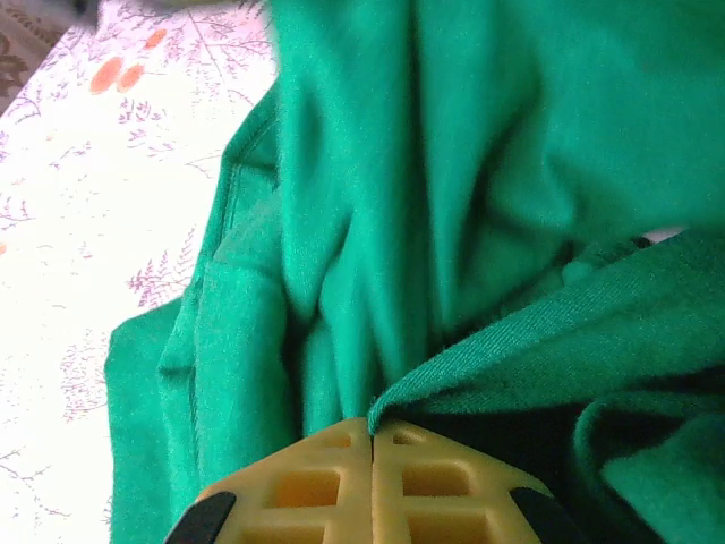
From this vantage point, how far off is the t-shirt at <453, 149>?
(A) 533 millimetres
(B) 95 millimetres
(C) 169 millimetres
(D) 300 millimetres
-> B
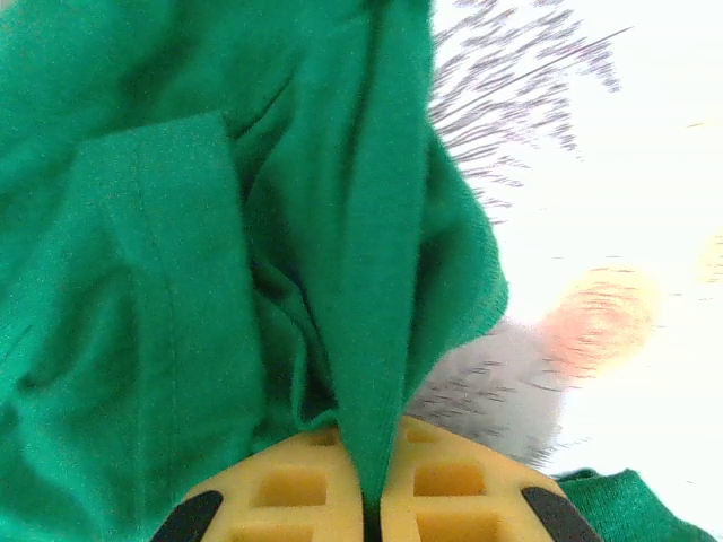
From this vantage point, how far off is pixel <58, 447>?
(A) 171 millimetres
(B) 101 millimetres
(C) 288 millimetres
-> B
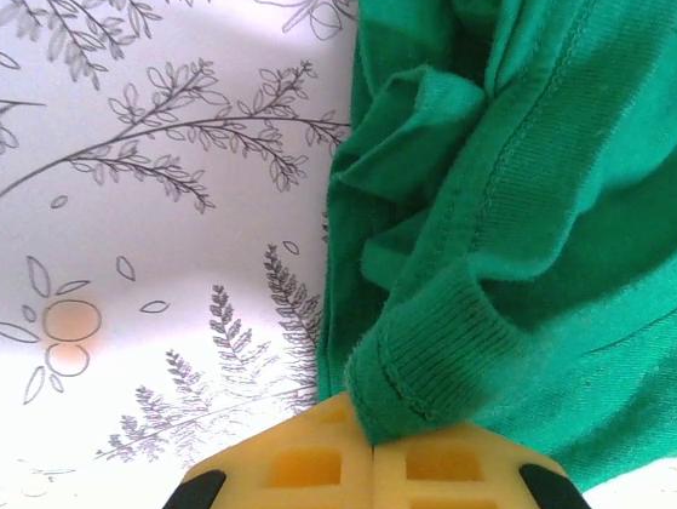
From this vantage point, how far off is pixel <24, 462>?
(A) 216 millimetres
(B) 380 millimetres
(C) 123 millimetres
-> C
